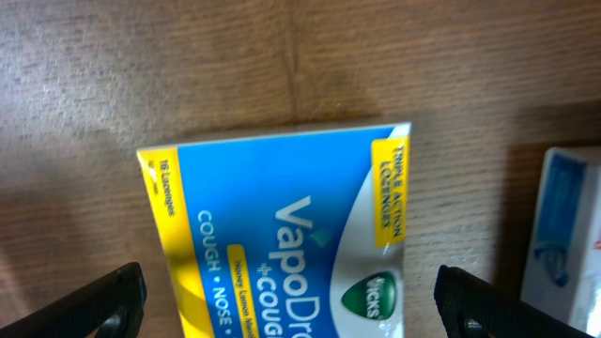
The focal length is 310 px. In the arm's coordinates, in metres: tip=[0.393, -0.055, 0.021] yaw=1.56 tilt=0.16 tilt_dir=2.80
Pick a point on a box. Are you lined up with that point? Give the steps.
Box: pixel (562, 275)
Spot straight below the gripper: (296, 273)
Gap right in the image ≈ 0.099 m
Gap up in the image ≈ -0.010 m
Image right, in the arm's axes = (cos(yaw), sin(yaw)) = (cos(1.56), sin(1.56)) = (0.011, 1.000)
Image up, in the arm's axes = (-sin(yaw), cos(yaw)) = (-1.000, 0.011)
Move = gap right × image right + gap up × image up = 0.099 × (0.011, 1.000) + (-0.010) × (-1.000, 0.011) = (0.011, 0.099) m
Target = tip + move = (0.393, -0.055) + (0.011, 0.099) = (0.404, 0.044) m
Length of the move = √(0.011² + 0.099²) = 0.100 m
Lined up (within 0.02 m)? 0.100 ≥ 0.02, so no
